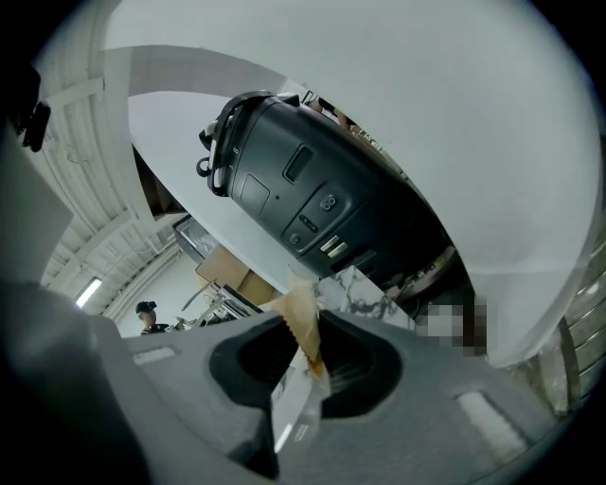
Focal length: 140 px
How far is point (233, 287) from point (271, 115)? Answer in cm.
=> Straight line: 85 cm.
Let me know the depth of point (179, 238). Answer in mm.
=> Its depth is about 1427 mm.
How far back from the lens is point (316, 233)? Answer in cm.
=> It's about 55 cm away.
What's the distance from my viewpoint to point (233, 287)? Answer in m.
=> Depth: 0.76 m.
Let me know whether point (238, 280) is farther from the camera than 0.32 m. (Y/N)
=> Y
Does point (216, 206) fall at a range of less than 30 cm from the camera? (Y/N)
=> N
